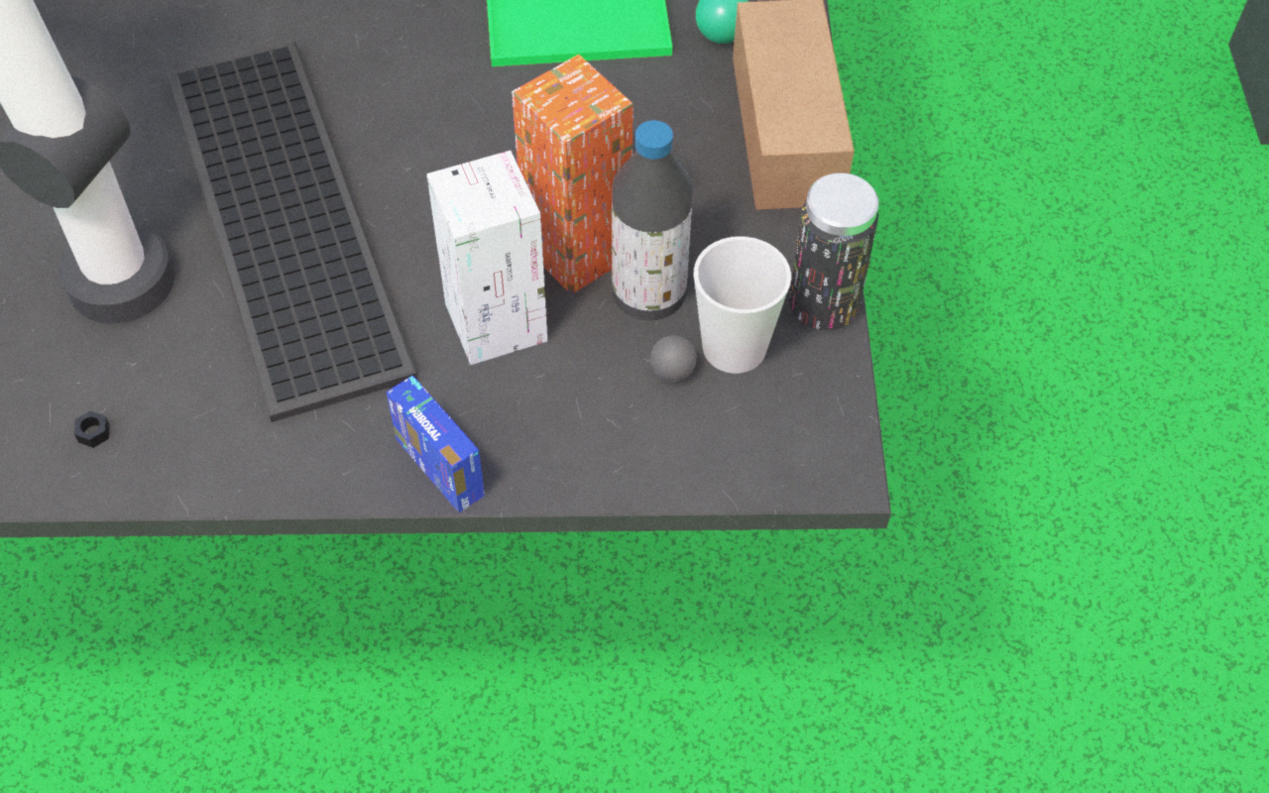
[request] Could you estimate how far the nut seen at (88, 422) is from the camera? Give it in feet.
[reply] 4.4 ft, roughly.
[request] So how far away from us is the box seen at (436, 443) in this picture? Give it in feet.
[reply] Its depth is about 4.2 ft.
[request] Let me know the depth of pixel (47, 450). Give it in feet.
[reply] Depth: 4.4 ft.
